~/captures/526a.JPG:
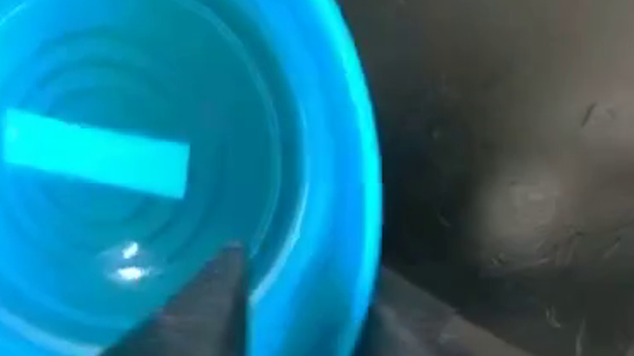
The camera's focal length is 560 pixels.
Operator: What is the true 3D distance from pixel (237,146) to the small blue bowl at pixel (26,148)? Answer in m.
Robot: Somewhere around 0.050 m.
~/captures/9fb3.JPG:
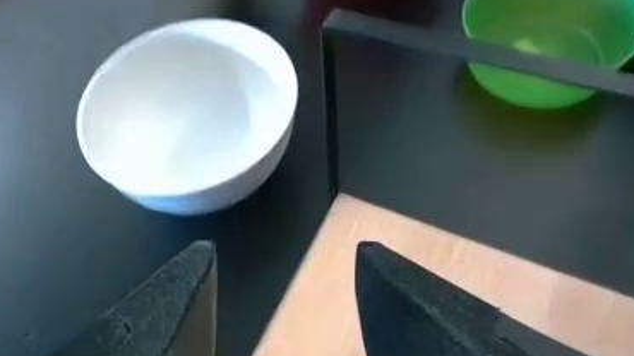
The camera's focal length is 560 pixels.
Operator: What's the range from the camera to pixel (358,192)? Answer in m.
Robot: About 0.398 m.
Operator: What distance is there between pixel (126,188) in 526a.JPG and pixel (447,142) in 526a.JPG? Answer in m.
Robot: Estimated: 0.069 m.
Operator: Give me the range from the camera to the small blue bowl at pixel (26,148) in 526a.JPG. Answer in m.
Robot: That's 0.118 m.
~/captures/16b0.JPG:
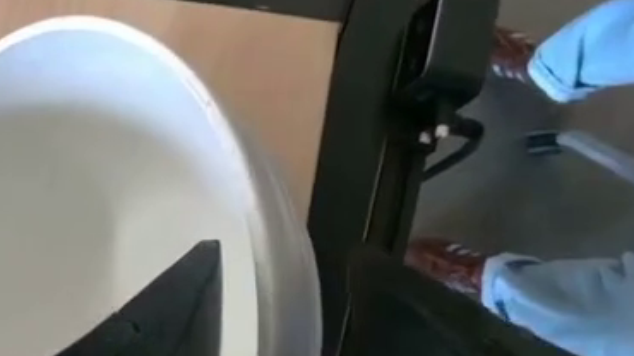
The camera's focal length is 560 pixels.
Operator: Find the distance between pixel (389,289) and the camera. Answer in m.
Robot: Estimated at 0.086 m.
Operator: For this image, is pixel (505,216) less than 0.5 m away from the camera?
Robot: No
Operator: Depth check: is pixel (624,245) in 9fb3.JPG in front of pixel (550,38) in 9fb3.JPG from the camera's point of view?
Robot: Yes
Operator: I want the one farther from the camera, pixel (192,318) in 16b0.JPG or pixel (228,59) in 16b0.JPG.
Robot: It would be pixel (228,59) in 16b0.JPG.
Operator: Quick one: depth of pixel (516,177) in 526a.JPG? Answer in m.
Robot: Its depth is about 0.116 m.
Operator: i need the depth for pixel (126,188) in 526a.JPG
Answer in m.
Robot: Maybe 0.119 m.
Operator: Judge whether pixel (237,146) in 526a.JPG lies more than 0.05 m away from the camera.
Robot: Yes
